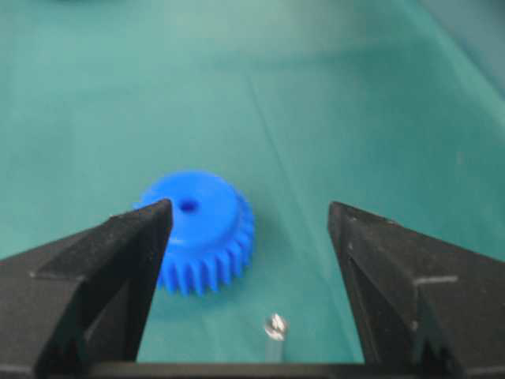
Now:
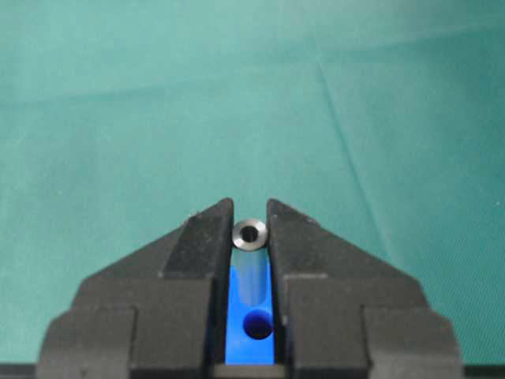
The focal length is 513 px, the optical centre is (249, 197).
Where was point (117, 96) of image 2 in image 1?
[90, 91]
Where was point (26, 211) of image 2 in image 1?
[17, 165]
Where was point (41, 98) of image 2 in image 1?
[29, 93]
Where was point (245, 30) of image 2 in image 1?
[189, 47]
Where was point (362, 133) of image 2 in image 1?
[276, 110]
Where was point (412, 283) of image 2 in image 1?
on the gripper
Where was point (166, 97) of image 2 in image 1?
[127, 91]
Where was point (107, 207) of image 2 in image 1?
[81, 161]
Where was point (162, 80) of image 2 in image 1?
[124, 80]
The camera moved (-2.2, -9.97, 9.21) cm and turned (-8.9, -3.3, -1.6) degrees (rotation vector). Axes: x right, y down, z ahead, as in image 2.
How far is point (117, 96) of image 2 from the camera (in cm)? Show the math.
In image 1: (90, 91)
Lens distortion: small
Without the rotation = (90, 91) rotated by (8.9, 3.3, 1.6) degrees = (120, 3)
Parallax in y = 3 − 96 = -93 px
Pixels from centre = 3 − 197 = -194 px
Depth = (focal length × move down − pixels from centre × move ahead) ÷ parallax = (513 × (-9.97) − (-194) × 9.21) ÷ (-93) = (-5114.61 − (-1786.74)) ÷ (-93) = -3327.87 ÷ (-93) = 35.8 cm
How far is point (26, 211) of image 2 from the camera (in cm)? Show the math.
In image 1: (17, 165)
Lens distortion: small
Without the rotation = (17, 165) rotated by (8.9, 3.3, 1.6) degrees = (49, 79)
Parallax in y = 79 − 211 = -132 px
Pixels from centre = 79 − 197 = -118 px
Depth = (focal length × move down − pixels from centre × move ahead) ÷ parallax = (513 × (-9.97) − (-118) × 9.21) ÷ (-132) = (-5114.61 − (-1086.78)) ÷ (-132) = -4027.83 ÷ (-132) = 30.5 cm
